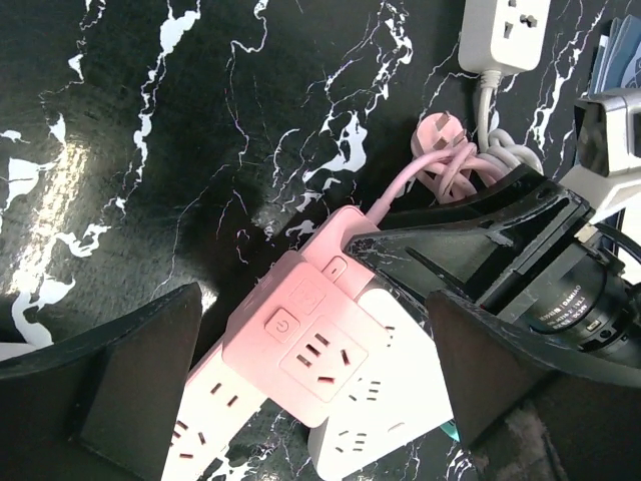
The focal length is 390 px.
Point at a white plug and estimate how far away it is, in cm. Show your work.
Location: (504, 30)
Opposite edges: (461, 37), (543, 37)
Size in the image = 543 - 461 = 82 px
True size ~ 5.7 cm
Depth = focal length * true size / size in the image = 390 * 5.7 / 82 = 27.1 cm
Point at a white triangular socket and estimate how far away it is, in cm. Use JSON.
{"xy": [397, 401], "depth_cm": 28.5}
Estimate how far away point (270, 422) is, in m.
0.289
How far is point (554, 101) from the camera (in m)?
0.337
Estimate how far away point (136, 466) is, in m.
0.095
